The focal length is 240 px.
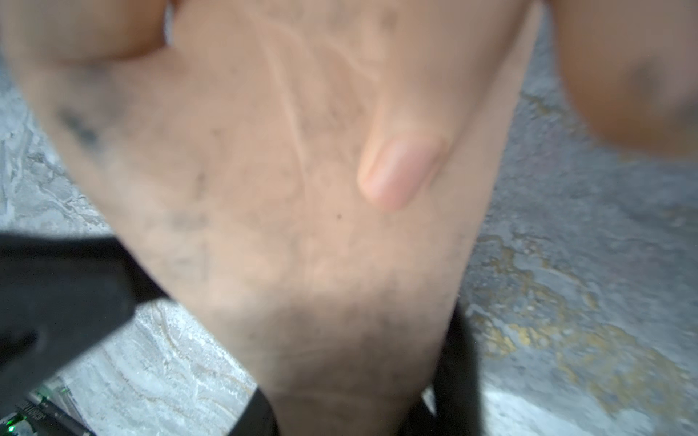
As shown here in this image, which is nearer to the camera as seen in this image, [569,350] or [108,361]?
[569,350]

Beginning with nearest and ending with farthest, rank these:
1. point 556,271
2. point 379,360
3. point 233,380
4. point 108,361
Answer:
1. point 379,360
2. point 556,271
3. point 233,380
4. point 108,361

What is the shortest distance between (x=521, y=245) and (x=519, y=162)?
0.097 feet

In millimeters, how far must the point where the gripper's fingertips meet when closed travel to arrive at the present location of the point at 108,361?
225

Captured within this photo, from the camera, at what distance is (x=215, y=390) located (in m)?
0.158

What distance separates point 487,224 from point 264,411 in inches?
3.76

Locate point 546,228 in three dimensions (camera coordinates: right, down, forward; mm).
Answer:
(78, 5, 91)

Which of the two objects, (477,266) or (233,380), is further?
(233,380)

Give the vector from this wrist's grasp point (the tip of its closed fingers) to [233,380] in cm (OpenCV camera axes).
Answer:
(-6.5, 4.6, 5.6)

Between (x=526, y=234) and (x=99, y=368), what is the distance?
1.047 feet

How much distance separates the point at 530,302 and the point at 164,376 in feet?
0.750

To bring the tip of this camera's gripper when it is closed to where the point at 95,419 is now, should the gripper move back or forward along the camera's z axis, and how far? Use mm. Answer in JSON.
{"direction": "forward", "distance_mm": 126}

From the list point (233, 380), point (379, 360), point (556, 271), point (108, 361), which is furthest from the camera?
point (108, 361)

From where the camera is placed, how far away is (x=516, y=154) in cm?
9.1

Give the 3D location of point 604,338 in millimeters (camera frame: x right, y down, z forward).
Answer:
(97, 43, 89)

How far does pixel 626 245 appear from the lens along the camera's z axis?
0.276ft

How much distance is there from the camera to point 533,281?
94mm

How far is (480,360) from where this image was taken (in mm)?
103

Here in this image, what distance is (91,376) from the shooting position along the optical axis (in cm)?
21.3

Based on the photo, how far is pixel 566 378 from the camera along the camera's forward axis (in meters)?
0.094

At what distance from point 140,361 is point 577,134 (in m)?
0.284

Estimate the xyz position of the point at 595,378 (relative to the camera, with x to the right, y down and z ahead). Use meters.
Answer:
(0.096, 0.057, 0.091)

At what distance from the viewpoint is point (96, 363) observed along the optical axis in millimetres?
207

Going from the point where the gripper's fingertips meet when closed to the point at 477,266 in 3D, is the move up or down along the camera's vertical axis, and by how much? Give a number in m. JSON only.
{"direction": "up", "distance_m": 0.031}

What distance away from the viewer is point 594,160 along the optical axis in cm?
8.4

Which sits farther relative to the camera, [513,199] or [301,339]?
[513,199]

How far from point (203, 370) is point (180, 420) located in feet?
0.174
